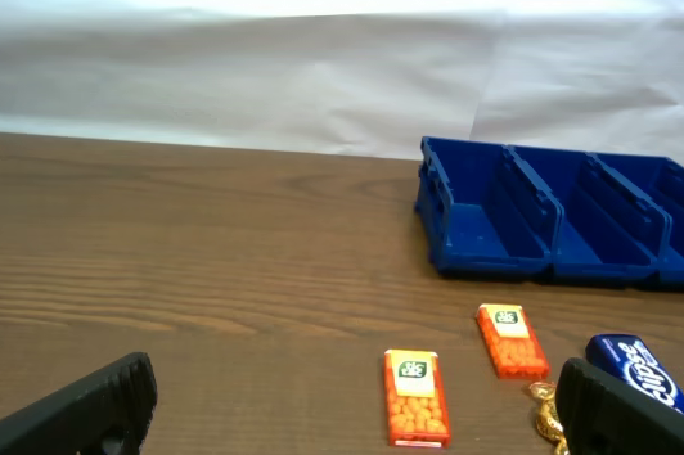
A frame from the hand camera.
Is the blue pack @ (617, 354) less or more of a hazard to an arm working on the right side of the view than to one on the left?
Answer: More.
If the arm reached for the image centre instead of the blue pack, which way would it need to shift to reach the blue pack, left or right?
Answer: Right.
